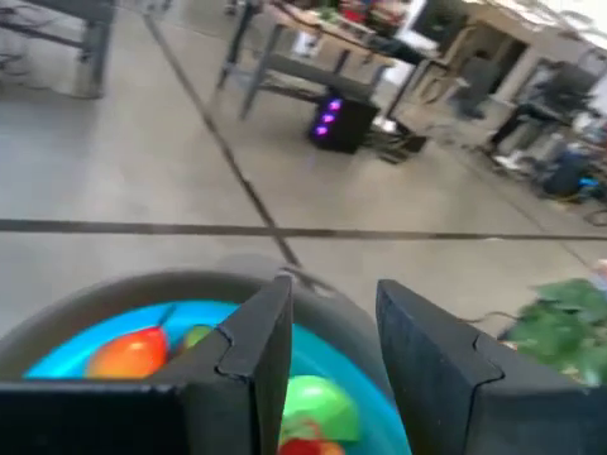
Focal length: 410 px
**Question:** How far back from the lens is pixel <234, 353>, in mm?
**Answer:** Approximately 65 millimeters.

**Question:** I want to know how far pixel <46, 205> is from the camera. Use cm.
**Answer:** Approximately 170.8 centimeters.

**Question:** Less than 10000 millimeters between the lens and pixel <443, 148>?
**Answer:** Yes.

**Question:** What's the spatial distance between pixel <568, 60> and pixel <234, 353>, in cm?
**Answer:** Approximately 625.5 centimeters.

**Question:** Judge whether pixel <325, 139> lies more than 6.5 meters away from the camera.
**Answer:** No.

